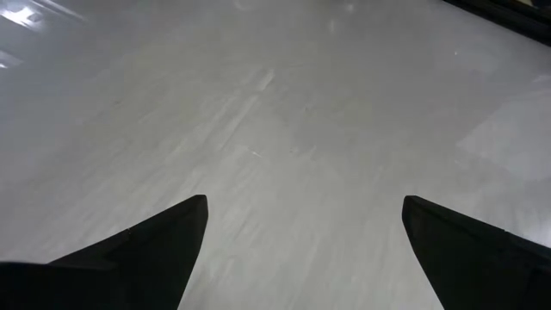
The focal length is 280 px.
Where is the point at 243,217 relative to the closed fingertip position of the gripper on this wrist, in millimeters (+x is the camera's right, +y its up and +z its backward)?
(-32, -19, -70)

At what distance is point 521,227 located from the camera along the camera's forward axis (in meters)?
0.22

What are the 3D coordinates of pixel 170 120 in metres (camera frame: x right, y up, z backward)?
(-0.081, 0.028, -0.209)

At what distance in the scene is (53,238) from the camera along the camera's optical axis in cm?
15.1

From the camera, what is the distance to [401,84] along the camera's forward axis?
11.49 inches

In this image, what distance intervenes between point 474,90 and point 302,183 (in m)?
0.25

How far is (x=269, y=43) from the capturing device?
286 millimetres

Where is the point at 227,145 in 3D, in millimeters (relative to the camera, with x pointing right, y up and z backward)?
(-37, 9, -207)

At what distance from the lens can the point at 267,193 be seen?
192 mm

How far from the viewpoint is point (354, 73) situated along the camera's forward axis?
286 millimetres

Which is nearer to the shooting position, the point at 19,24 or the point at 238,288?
the point at 238,288

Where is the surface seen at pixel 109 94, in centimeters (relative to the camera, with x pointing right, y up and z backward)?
(-12.9, 4.8, -21.1)

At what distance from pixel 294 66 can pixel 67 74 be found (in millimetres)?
190

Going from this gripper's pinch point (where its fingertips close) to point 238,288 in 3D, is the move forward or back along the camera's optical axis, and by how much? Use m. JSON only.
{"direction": "forward", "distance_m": 0.046}

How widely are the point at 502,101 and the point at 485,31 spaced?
0.16 metres

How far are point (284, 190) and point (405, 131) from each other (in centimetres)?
13.5

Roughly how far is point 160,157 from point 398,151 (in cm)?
18.9

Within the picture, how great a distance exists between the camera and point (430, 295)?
0.573 ft

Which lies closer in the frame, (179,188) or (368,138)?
(179,188)

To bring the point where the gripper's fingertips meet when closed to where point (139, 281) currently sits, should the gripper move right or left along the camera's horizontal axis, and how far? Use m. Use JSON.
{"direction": "left", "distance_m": 0.042}

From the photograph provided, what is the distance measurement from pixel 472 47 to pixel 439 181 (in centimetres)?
25.2

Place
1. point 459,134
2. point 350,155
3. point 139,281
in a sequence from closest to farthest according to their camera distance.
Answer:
point 139,281 < point 350,155 < point 459,134

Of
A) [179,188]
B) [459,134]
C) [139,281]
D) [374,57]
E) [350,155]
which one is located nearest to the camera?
[139,281]

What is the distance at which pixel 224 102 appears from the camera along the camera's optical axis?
0.756 ft

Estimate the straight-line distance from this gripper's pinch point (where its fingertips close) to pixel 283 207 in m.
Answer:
0.08

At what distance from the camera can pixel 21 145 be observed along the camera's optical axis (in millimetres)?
176

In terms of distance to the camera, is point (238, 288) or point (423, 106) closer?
point (238, 288)
